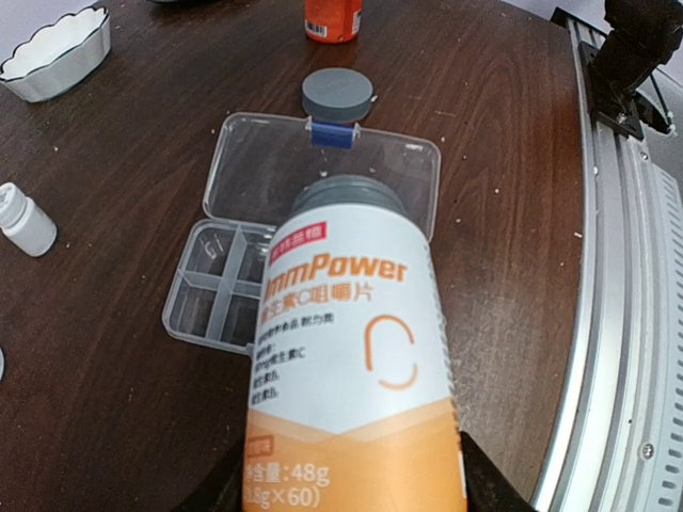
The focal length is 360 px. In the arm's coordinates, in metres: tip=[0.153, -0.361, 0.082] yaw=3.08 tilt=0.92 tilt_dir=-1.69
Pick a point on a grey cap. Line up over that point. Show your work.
Grey cap: at (337, 93)
Spot straight below the gripper: (343, 450)
Error right in the picture ≈ -0.009 m
Error up in the picture ≈ 0.222 m
Picture right, in the arm's axes = (cos(yaw), sin(yaw)) = (cos(3.08), sin(3.08)) = (-0.998, 0.062)
Picture up, in the arm's axes = (-sin(yaw), cos(yaw)) = (-0.062, -0.998)
Move = error right · picture right + error up · picture up = -0.009 · (-0.998, 0.062) + 0.222 · (-0.062, -0.998) = (-0.005, -0.222) m
Target = tip + move = (0.153, -0.361) + (-0.005, -0.222) = (0.148, -0.583) m
Length of the move = √((-0.005)² + (-0.222)²) = 0.222 m
Already lined up (within 0.02 m)? 0.222 ≥ 0.02, so no
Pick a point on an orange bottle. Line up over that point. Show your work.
Orange bottle: at (333, 20)
Spot straight below the gripper: (343, 450)
Error right in the picture ≈ -0.016 m
Error up in the picture ≈ 0.328 m
Picture right, in the arm's axes = (cos(yaw), sin(yaw)) = (cos(3.08), sin(3.08)) = (-0.998, 0.062)
Picture up, in the arm's axes = (-sin(yaw), cos(yaw)) = (-0.062, -0.998)
Move = error right · picture right + error up · picture up = -0.016 · (-0.998, 0.062) + 0.328 · (-0.062, -0.998) = (-0.004, -0.328) m
Target = tip + move = (0.153, -0.361) + (-0.004, -0.328) = (0.149, -0.689) m
Length of the move = √((-0.004)² + (-0.328)²) = 0.328 m
Already lined up (within 0.02 m)? 0.328 ≥ 0.02, so no
